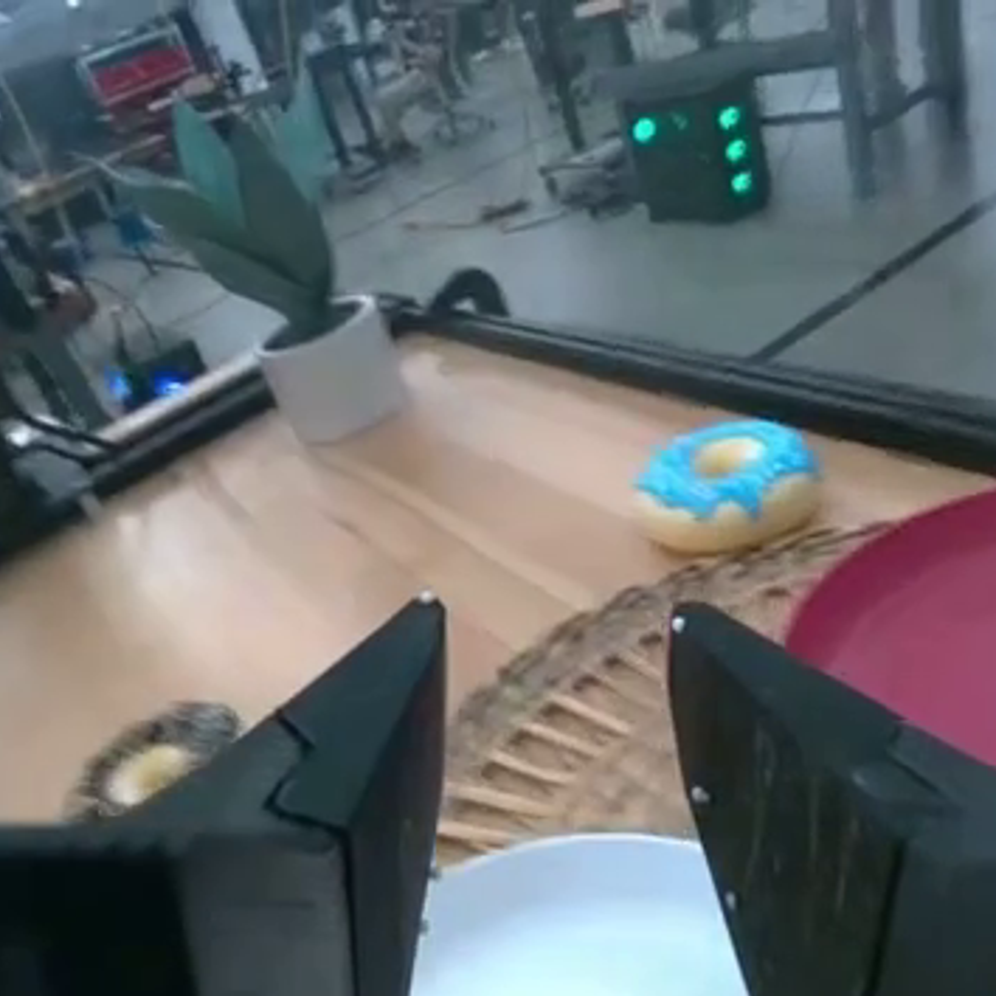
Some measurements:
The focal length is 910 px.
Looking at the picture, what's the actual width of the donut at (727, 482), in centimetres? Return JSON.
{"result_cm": 8.1}
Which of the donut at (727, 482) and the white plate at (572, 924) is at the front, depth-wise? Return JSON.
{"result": "white plate"}
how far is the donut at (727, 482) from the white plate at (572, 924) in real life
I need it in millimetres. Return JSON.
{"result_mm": 210}
